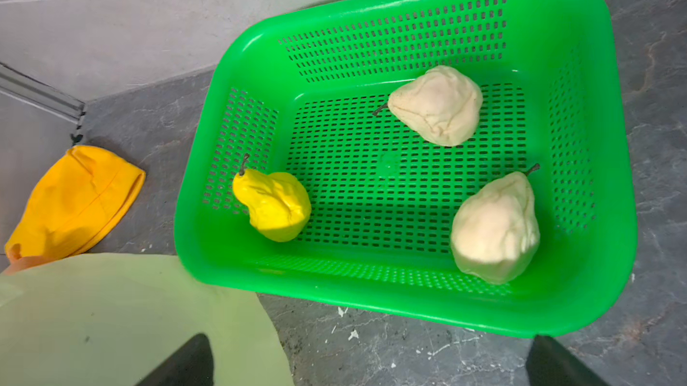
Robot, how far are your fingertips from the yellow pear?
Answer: Around 258 mm to the yellow pear.
